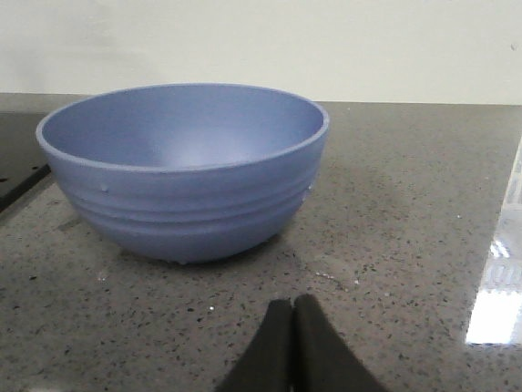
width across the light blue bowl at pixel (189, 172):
122 millimetres.
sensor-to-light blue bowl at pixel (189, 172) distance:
178 millimetres.
